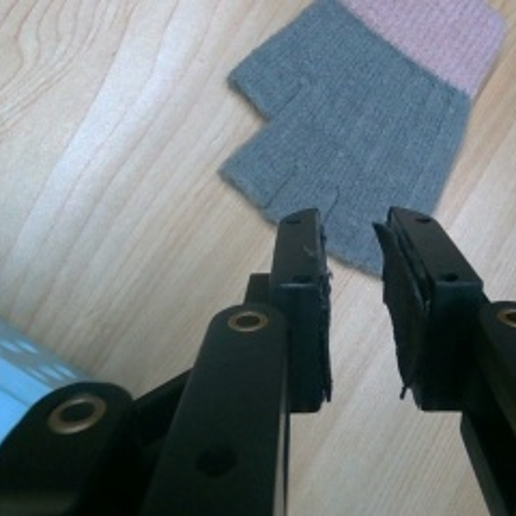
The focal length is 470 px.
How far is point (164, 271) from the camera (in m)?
0.189
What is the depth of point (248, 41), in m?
0.215
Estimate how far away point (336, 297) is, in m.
0.204
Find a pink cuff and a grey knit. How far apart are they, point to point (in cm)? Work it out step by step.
Pink cuff: at (448, 33), depth ≈ 24.0 cm
Grey knit: at (349, 155), depth ≈ 21.1 cm
Gap across the image ≈ 8.8 cm
Depth gap = 24.0 − 21.1 = 2.9 cm
Distance = √(gap across the image² + depth gap²) = √(8.8² + 2.9²) = 9.3 cm
